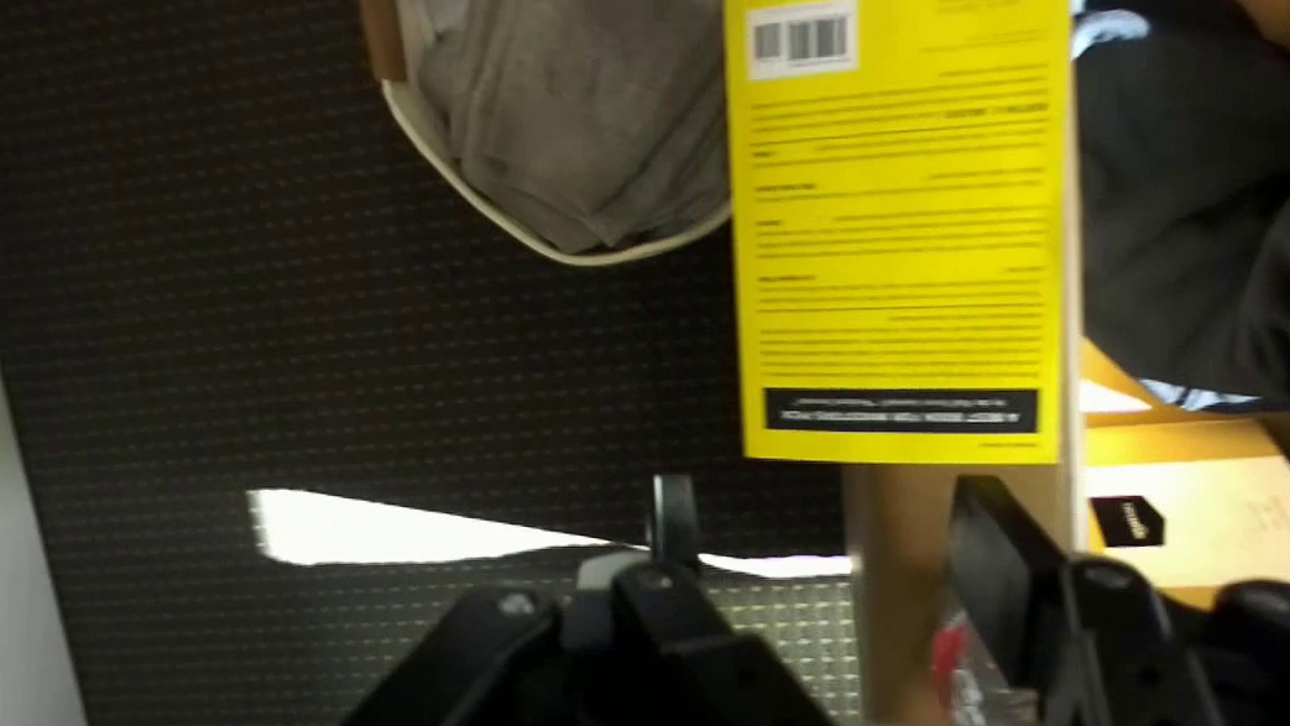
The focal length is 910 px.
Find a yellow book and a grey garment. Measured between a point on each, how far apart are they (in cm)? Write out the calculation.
Yellow book: at (894, 97), depth ≈ 37.3 cm
Grey garment: at (570, 84), depth ≈ 76.8 cm
Gap in the image plane ≈ 24.0 cm
Depth gap = 76.8 - 37.3 = 39.5 cm
Straight-line distance = √(gap in the image plane² + depth gap²) = √(24.0² + 39.5²) = 46.2 cm
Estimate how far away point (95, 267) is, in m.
1.224
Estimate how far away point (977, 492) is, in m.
0.156
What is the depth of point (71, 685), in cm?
135.7
